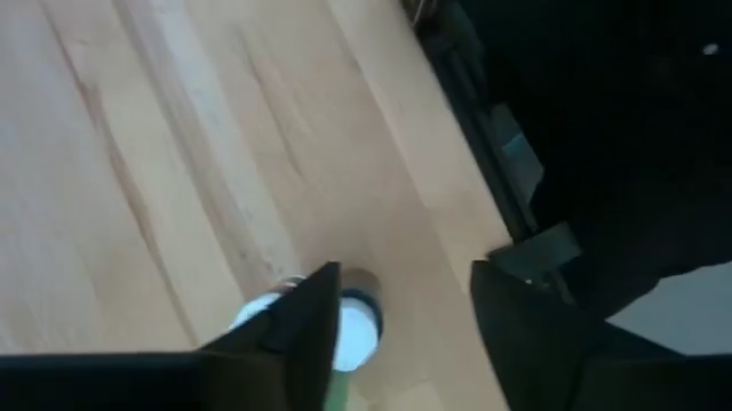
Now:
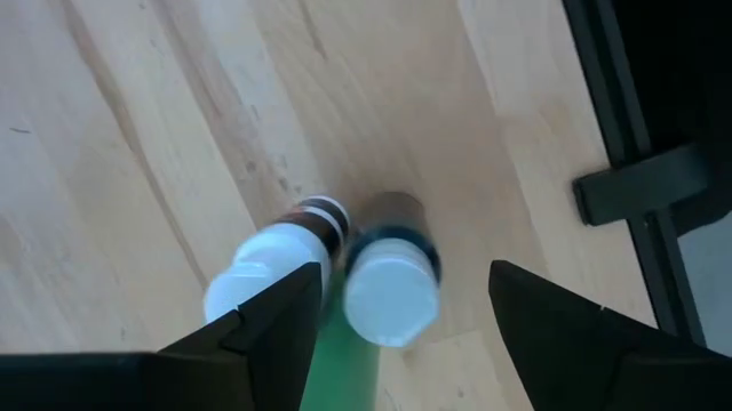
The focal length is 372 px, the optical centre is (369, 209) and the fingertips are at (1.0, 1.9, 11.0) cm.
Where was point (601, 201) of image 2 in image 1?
[510, 266]
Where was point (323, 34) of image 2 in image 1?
[298, 156]
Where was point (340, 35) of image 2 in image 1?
[310, 157]
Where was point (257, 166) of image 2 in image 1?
[248, 254]
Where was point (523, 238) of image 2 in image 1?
[456, 299]
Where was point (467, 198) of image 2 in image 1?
[409, 270]
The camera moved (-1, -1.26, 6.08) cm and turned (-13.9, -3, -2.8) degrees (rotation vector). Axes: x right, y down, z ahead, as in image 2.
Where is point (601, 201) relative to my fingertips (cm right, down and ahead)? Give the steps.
Same point in image 1: (510, 266)
Lens distortion: small
Without the rotation = (510, 266) rotated by (13.9, 3, 2.8) degrees = (530, 183)
Parallax in x = 530 - 601 = -71 px
Pixels from centre = 530 - 369 = 161 px
Depth = (focal length × move right - pixels from centre × move ahead) / parallax = (372 × (-1) - 161 × 6.08) / (-71) = (-372 - 978.88) / (-71) = -1350.88 / (-71) = 19.0 cm
Right of the camera ≈ 12.0 cm
Down from the camera ≈ -0.4 cm
From the fingertips = (right, down, depth) - fingertips = (12.0, -0.4, 19.0) - (1.0, 1.9, 11.0) = (11.0, -2.3, 8.0) cm
Between the fingers? no
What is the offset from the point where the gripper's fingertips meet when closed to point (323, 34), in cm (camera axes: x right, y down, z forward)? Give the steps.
Same point in image 1: (298, 156)
Lens distortion: small, but the shift is too small to rely on once the turn is undone
Depth by eye ≈ 18.2 cm
Right of the camera = (x - centre x) × depth / focal length = (323 - 369) × 18.2 / 372 = -2.3 cm
Down from the camera = (y - centre y) × depth / focal length = (34 - 209) × 18.2 / 372 = -8.6 cm
From the fingertips = (right, down, depth) - fingertips = (-2.3, -8.6, 18.2) - (1.0, 1.9, 11.0) = (-3.3, -10.5, 7.2) cm
Between the fingers? no
